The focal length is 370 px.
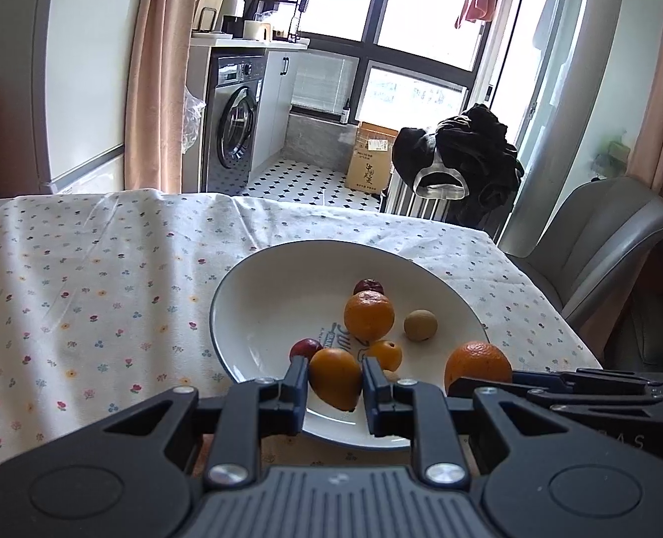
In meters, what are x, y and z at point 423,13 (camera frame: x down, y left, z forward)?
(-1.823, -0.644, 2.115)

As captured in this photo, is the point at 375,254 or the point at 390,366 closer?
the point at 390,366

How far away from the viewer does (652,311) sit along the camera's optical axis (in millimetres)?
930

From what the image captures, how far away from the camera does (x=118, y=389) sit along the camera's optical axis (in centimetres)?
20.8

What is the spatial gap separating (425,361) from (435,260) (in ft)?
0.58

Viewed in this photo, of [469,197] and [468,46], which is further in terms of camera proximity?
[468,46]

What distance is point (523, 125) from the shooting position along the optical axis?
4.364ft

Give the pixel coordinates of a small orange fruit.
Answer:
(335, 377)

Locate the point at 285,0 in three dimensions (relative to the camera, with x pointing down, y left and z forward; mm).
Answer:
(-1944, 338, 2146)

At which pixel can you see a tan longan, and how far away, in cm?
(420, 325), 29.2 cm

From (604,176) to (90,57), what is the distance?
5.366 ft

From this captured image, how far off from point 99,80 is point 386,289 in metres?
0.97

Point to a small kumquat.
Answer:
(385, 353)

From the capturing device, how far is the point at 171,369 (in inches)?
8.93

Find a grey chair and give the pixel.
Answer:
(599,239)

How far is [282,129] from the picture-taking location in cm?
261.5

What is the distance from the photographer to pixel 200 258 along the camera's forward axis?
13.52 inches

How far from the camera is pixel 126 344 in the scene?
0.24 metres

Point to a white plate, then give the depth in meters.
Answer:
(261, 304), 0.283 meters

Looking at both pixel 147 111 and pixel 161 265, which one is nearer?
pixel 161 265

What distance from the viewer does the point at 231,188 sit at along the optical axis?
1.94 meters

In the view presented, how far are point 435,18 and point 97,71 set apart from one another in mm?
2294
